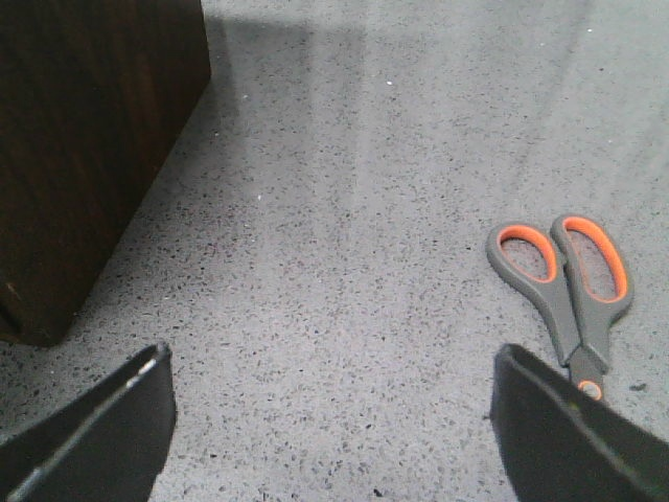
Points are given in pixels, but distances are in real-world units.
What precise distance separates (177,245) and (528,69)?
337 millimetres

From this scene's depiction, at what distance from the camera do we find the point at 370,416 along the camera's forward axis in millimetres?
241

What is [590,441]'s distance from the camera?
0.076 meters

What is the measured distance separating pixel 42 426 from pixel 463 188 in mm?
304

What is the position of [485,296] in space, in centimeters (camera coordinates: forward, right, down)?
(28.9, 8.3, 3.2)

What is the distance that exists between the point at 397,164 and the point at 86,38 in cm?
20.4

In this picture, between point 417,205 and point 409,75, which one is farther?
point 409,75

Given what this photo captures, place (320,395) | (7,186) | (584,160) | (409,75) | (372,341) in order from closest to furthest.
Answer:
1. (7,186)
2. (320,395)
3. (372,341)
4. (584,160)
5. (409,75)

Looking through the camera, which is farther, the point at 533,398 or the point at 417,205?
the point at 417,205

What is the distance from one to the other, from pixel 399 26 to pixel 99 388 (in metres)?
0.476

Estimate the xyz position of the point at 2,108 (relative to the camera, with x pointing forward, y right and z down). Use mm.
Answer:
(195, -127, -50)

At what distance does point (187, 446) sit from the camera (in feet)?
0.754

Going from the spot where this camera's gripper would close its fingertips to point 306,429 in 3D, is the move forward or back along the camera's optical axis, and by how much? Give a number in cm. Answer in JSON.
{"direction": "forward", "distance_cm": 11.9}

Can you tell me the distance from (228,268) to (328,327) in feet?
0.229

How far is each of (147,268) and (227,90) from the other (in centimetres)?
18.2

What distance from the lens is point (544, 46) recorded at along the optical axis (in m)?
0.480

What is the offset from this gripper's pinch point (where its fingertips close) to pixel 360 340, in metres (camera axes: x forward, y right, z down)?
(0.151, 0.011, 0.021)

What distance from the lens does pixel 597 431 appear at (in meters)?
0.079

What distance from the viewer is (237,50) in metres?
0.453

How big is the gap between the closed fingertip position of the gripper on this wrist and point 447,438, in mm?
142

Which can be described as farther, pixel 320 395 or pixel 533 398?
pixel 320 395

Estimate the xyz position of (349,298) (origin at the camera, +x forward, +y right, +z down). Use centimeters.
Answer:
(28.5, 0.6, 3.3)

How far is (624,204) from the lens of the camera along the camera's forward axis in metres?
0.343

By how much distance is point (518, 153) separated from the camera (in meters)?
0.375

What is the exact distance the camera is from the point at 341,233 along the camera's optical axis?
31.6 cm

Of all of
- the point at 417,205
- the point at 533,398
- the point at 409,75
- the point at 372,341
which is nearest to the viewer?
the point at 533,398

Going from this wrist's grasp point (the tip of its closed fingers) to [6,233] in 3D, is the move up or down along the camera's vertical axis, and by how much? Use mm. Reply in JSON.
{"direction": "up", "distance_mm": 34}
